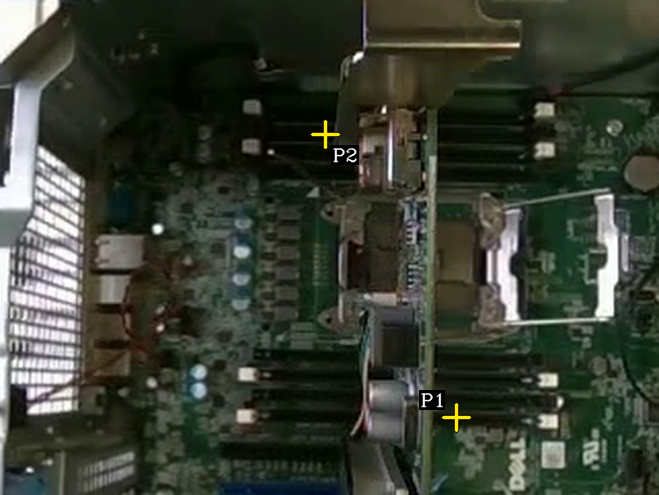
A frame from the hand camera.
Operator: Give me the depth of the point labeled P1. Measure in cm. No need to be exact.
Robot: 40 centimeters
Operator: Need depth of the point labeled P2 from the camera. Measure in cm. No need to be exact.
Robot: 43 centimeters
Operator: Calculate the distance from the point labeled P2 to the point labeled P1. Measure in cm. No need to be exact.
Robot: 16 centimeters
